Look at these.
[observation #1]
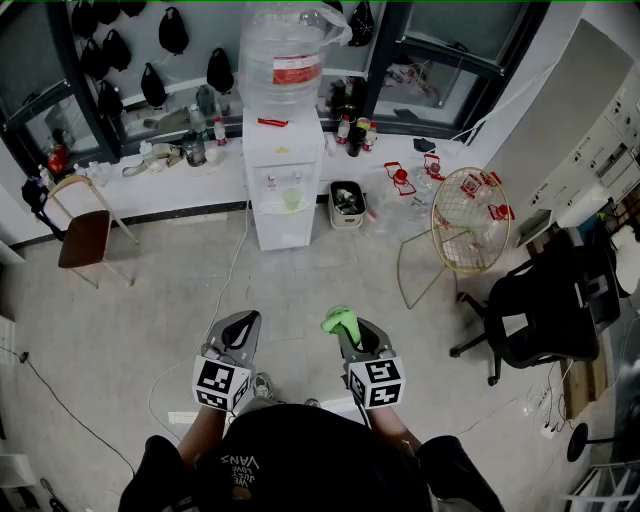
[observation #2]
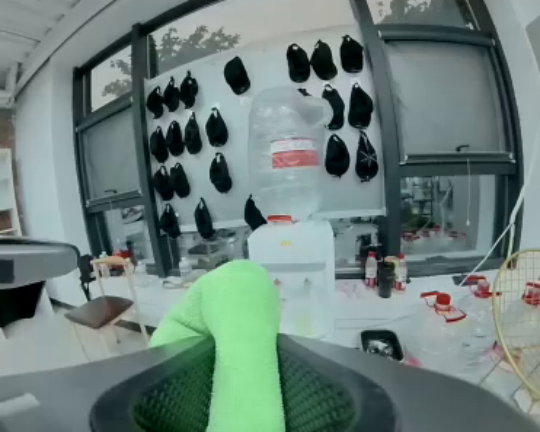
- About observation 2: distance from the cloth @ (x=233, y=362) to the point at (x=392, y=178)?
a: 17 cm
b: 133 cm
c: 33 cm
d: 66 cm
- b
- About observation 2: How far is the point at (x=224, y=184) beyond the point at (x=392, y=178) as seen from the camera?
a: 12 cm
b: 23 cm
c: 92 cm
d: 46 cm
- b
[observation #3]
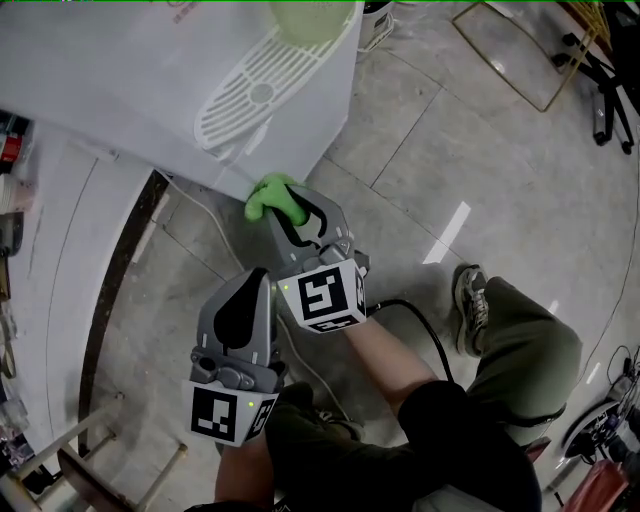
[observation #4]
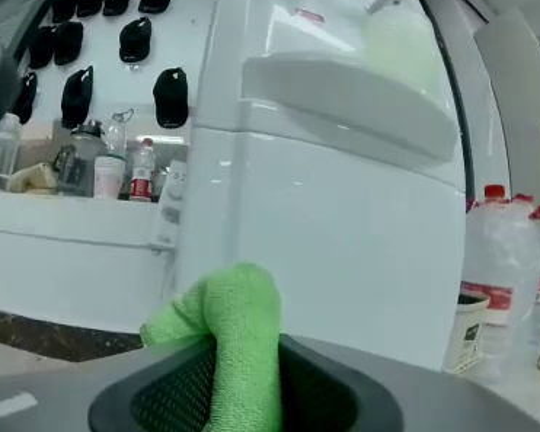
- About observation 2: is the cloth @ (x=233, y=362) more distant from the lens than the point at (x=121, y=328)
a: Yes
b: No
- b
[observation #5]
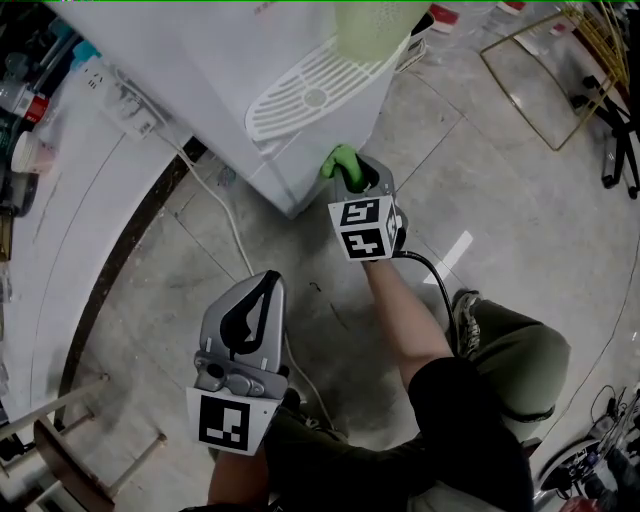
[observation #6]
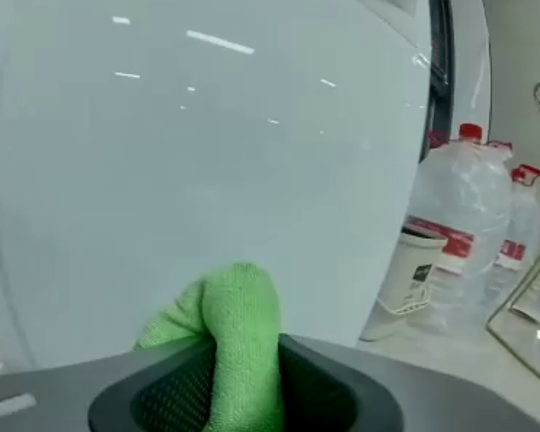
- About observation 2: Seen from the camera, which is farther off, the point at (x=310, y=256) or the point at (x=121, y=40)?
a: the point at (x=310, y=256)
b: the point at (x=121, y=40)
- b
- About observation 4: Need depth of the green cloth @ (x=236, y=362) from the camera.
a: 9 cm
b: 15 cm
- a
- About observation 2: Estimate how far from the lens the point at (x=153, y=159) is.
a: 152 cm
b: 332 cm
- a
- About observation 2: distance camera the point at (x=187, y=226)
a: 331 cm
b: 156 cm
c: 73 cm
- b
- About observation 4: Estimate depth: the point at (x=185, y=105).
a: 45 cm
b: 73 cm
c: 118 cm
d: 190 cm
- b
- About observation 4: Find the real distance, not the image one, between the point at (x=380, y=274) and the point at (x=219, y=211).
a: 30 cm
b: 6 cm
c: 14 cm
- c
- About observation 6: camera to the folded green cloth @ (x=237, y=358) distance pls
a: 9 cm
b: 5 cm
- a
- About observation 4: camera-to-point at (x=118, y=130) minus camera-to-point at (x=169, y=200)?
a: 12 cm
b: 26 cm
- b
